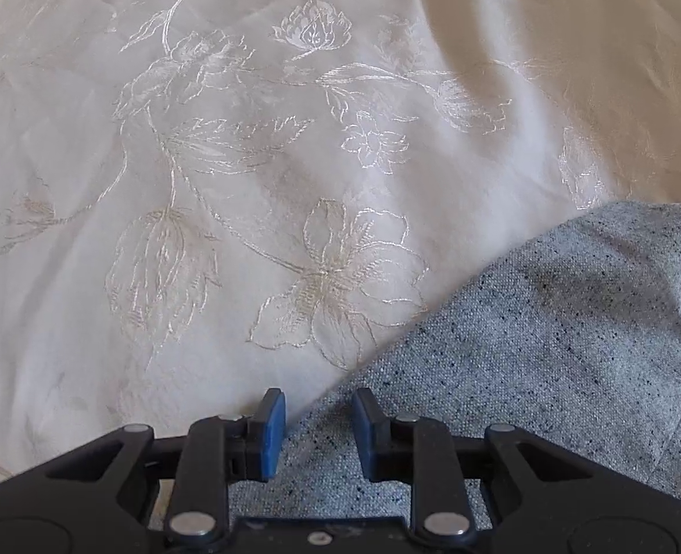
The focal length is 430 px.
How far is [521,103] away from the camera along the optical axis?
223mm

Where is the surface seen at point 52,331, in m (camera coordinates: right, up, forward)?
(-0.120, -0.022, 0.152)

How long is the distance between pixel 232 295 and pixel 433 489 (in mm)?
119

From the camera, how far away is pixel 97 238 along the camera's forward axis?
0.17 m

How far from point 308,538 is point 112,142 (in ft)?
0.71

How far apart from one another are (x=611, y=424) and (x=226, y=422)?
0.483ft

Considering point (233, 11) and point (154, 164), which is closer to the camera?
point (154, 164)

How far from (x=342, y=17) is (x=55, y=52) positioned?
22.3 cm

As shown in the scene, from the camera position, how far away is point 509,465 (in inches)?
2.84

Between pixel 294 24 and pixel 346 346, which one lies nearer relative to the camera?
pixel 346 346

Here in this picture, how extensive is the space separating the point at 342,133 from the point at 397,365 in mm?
114

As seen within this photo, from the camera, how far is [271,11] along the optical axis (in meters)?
0.26

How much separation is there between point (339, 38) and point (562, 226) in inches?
6.71

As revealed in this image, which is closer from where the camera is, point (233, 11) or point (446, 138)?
point (446, 138)

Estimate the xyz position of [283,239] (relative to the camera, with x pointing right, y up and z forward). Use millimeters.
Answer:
(-23, 16, 178)

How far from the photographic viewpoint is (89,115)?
20.9cm

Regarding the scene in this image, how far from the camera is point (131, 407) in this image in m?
0.14

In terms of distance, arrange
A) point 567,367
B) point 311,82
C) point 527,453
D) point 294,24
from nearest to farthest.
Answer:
point 527,453 < point 567,367 < point 311,82 < point 294,24

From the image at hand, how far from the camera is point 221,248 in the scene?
0.17 meters

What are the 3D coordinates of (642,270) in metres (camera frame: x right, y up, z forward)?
(0.143, 0.005, 0.169)

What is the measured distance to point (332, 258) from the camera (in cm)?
17.5

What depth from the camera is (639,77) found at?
0.689ft

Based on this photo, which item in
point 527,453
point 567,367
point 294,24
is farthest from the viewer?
point 294,24
